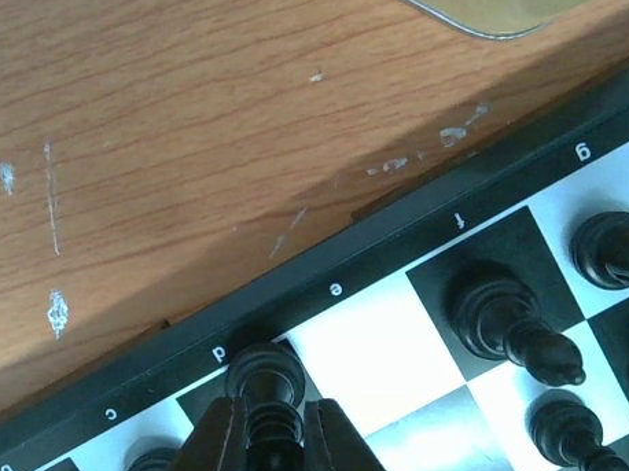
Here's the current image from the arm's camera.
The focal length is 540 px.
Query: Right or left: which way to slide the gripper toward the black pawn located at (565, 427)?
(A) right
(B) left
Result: A
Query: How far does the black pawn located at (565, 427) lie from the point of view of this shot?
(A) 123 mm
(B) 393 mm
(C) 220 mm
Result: A
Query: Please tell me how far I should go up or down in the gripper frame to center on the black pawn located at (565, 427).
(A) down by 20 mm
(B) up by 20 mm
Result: A
